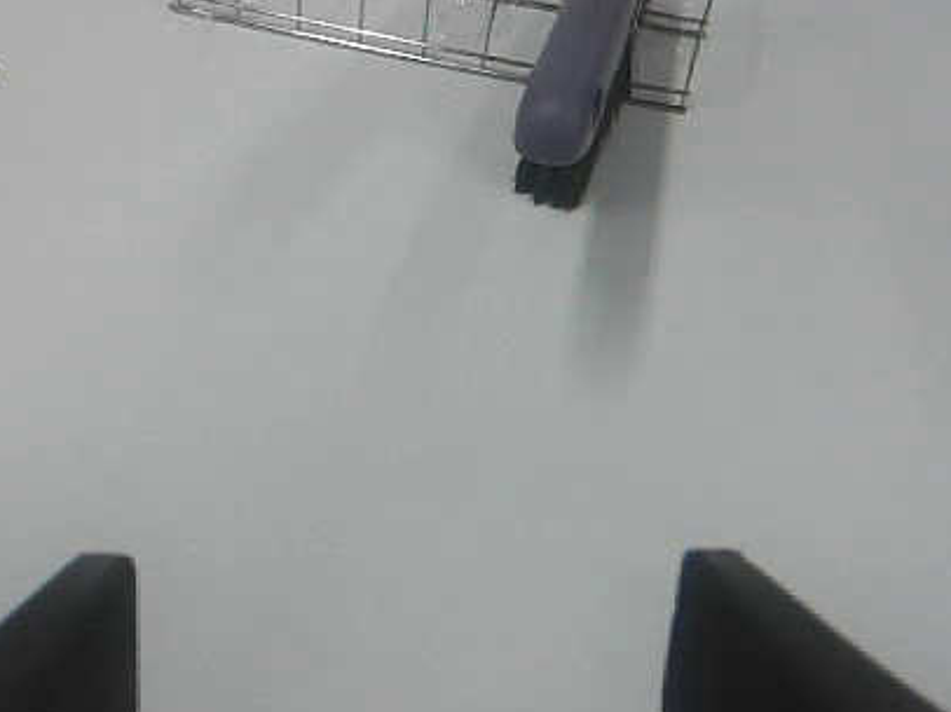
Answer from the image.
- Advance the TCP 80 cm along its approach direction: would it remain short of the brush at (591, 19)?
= nope
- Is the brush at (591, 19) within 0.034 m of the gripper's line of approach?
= nope
